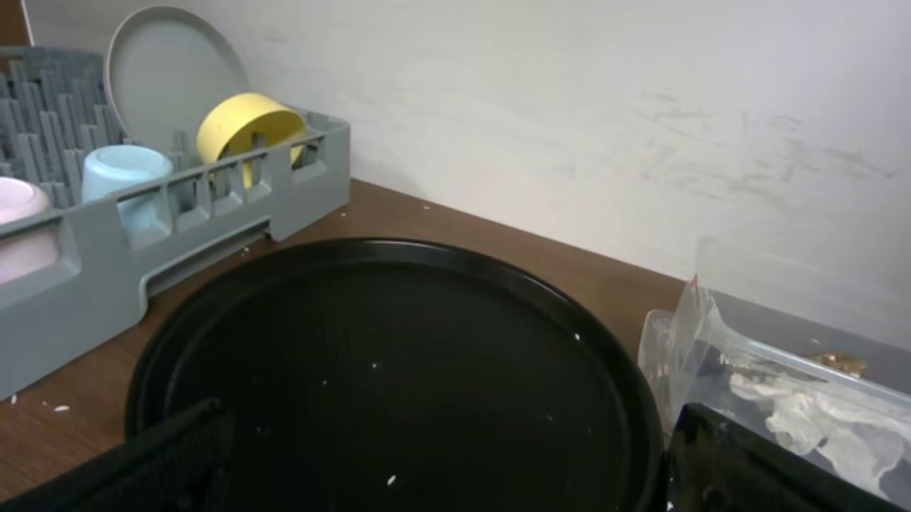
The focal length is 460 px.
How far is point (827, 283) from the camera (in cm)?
53.1
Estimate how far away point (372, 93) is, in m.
0.639
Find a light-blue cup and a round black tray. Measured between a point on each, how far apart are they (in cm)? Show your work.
Light-blue cup: pixel (121, 165), depth ≈ 35.0 cm
Round black tray: pixel (432, 388), depth ≈ 34.0 cm
Difference in the image plane ≈ 29.1 cm
Depth difference = 35.0 - 34.0 = 1.0 cm
Distance = √(difference in the image plane² + depth difference²) = √(29.1² + 1.0²) = 29.1 cm
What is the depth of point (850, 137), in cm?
47.0
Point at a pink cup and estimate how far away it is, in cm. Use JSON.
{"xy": [30, 251], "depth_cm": 27.9}
